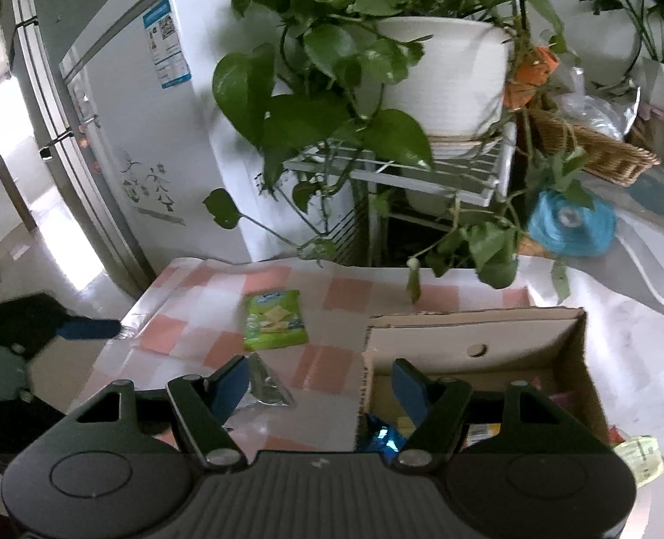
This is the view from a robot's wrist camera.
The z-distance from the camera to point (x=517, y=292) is 34.0 centimeters.
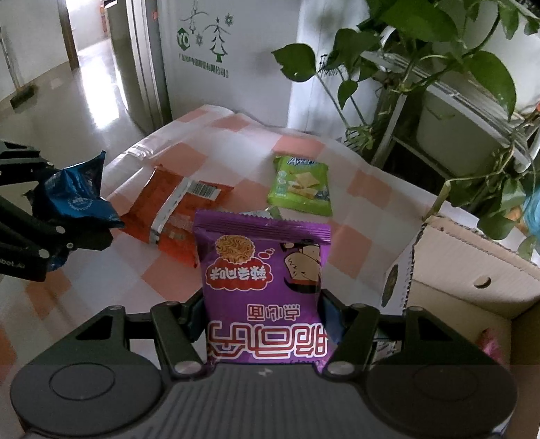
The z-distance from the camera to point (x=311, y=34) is 25.7 centimeters.
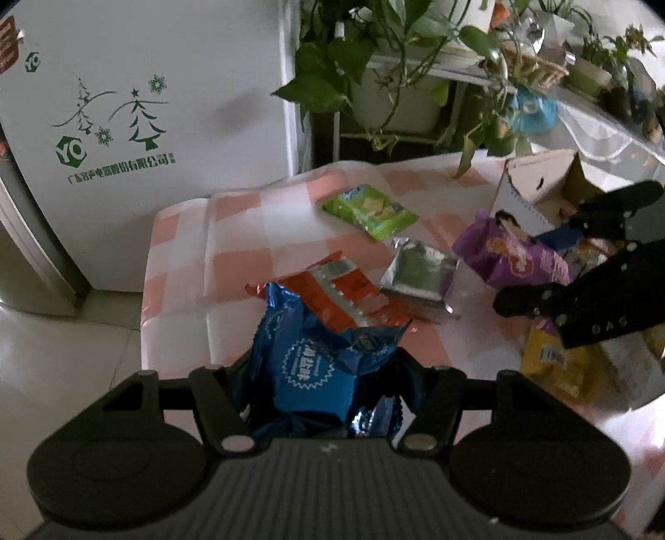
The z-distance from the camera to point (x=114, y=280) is 51.1 centimeters.
